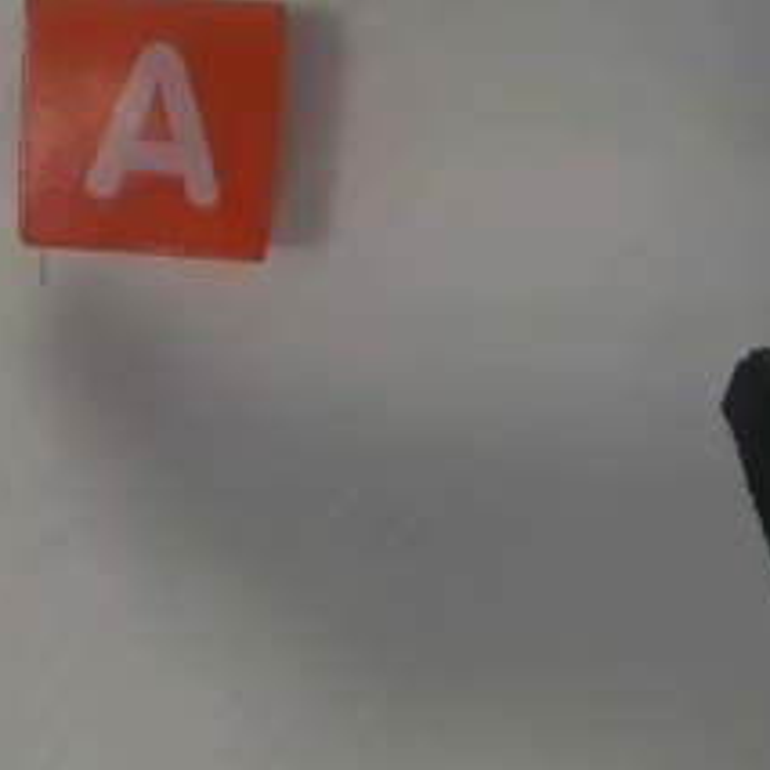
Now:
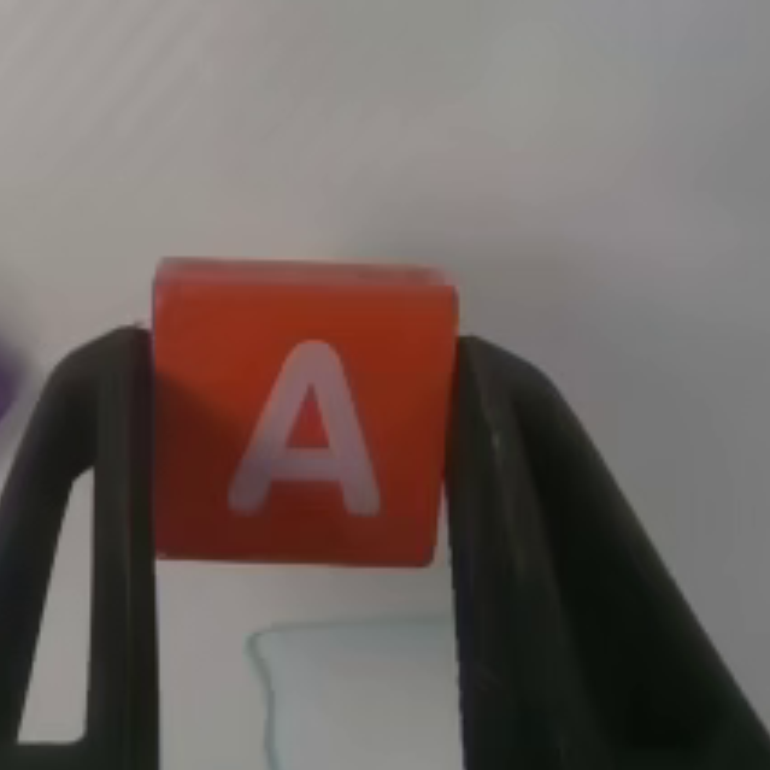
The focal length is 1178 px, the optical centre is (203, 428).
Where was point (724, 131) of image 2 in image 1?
[210, 429]
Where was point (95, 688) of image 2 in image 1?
on the gripper
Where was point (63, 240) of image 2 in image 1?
out of view
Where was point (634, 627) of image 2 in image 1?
on the gripper
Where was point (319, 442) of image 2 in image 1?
moved
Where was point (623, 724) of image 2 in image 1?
on the gripper
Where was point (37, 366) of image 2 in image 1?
out of view
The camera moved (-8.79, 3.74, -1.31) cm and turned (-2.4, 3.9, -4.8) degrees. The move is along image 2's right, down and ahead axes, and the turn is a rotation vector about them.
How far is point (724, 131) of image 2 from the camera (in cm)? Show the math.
Same point in image 1: (210, 429)
Lens distortion: small
Corrected for the turn = (210, 429) rotated by (2.4, -3.9, 4.8) degrees = (132, 377)
Parallax in x = 132 - 724 = -592 px
Pixels from centre = 132 - 203 = -71 px
Depth = (focal length * move right - pixels from centre * move ahead) / parallax = (1178 * (-8.79) - (-71) * (-1.31)) / (-592) = (-10354.62 - 93.01) / (-592) = -10447.63 / (-592) = 17.6 cm
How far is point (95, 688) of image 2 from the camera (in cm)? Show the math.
Same point in image 1: it moves with the camera, so can't triangulate
Depth by eye ≈ 8.5 cm
